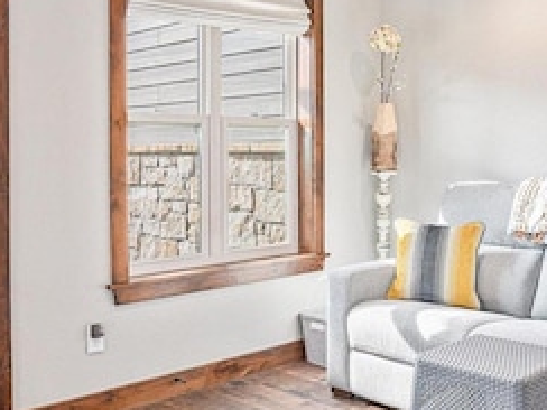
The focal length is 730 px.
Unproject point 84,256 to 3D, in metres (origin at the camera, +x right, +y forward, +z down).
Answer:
(-0.84, 3.38, 0.23)

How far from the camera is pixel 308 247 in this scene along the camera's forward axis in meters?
4.39

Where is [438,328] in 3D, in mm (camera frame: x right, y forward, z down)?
(720, 3159, 532)

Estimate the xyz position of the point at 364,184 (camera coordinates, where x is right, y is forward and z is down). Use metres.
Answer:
(0.58, 4.63, -0.13)

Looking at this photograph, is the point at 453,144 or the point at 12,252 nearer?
the point at 12,252

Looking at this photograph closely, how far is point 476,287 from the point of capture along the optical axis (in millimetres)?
3414

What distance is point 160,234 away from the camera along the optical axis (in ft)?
12.6

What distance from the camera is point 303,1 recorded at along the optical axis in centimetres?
423

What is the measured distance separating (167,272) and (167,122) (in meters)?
0.76

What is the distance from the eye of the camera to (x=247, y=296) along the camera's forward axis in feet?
13.2

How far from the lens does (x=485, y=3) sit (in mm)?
4084

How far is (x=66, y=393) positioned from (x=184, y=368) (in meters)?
0.64

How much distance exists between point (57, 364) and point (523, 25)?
9.56 ft

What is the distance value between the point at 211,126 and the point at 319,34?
897mm

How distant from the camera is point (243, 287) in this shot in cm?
402

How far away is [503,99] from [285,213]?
56.1 inches

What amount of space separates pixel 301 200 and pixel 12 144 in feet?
5.90

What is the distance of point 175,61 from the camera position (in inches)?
152

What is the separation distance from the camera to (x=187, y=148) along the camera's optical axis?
3.91 meters

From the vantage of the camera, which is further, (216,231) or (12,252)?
(216,231)
